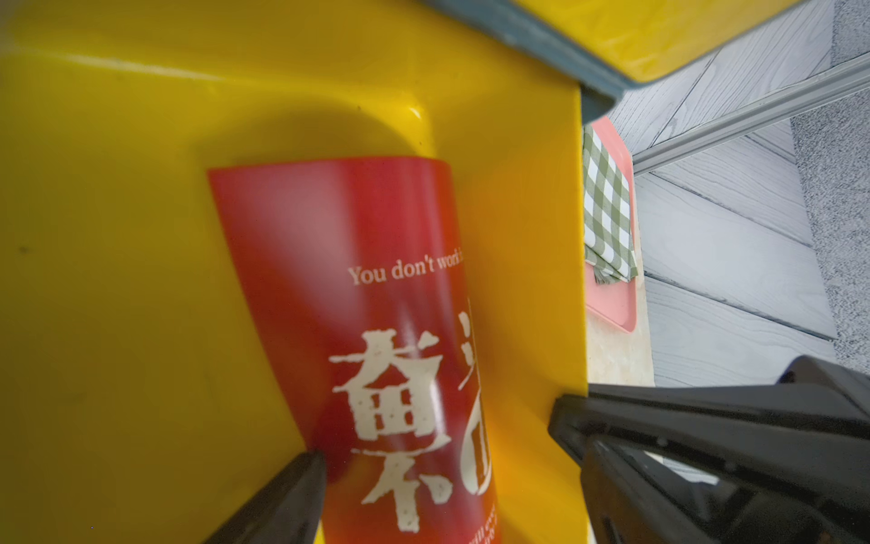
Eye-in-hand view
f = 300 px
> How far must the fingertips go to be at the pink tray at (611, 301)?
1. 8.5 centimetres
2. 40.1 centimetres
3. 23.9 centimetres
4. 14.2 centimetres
2
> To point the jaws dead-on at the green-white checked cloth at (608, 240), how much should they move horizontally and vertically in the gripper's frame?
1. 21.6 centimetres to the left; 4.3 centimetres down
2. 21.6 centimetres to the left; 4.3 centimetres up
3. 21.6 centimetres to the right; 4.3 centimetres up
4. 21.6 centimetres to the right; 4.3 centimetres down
4
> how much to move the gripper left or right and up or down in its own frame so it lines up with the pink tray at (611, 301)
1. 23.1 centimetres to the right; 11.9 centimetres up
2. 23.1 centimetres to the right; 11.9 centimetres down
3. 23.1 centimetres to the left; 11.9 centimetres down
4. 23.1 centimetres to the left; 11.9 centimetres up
2
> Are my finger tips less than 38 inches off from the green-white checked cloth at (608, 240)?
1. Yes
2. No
1
